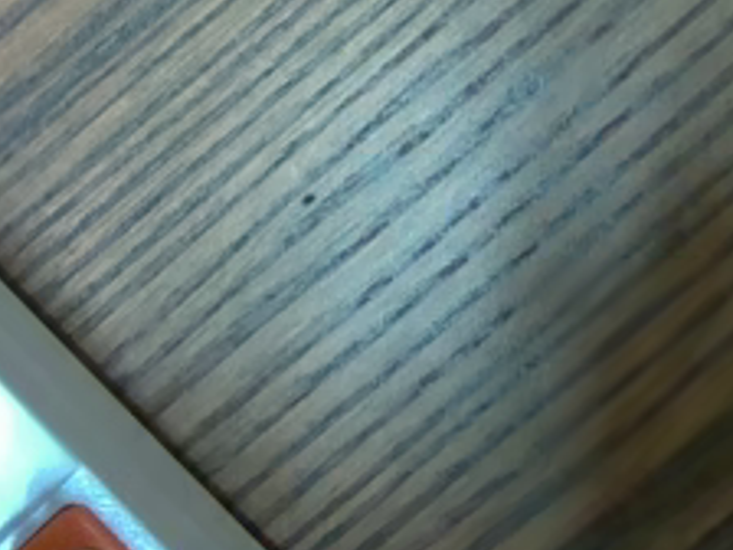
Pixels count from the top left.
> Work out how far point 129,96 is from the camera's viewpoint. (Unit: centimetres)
13.4
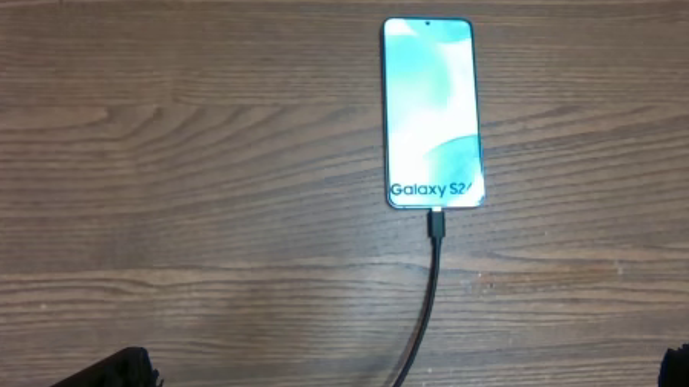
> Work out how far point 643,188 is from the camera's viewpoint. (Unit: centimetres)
38.7
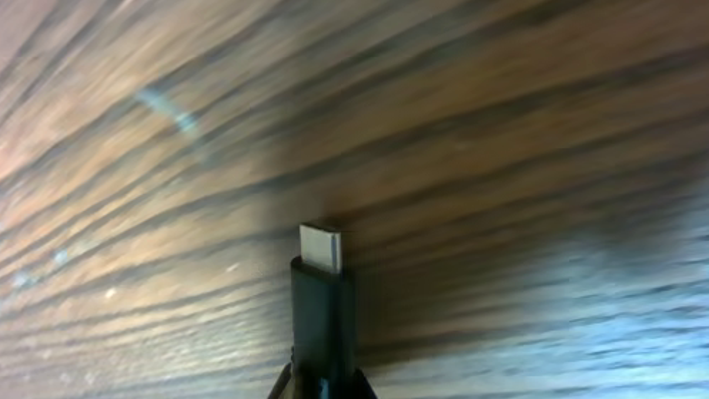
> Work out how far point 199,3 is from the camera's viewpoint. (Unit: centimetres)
6.8
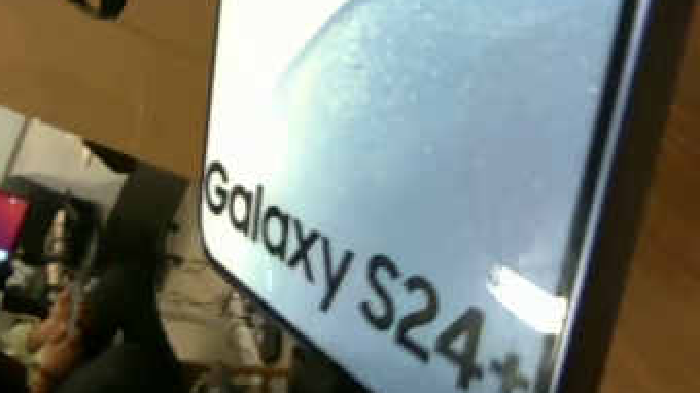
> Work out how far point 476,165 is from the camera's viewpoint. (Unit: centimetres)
6.5
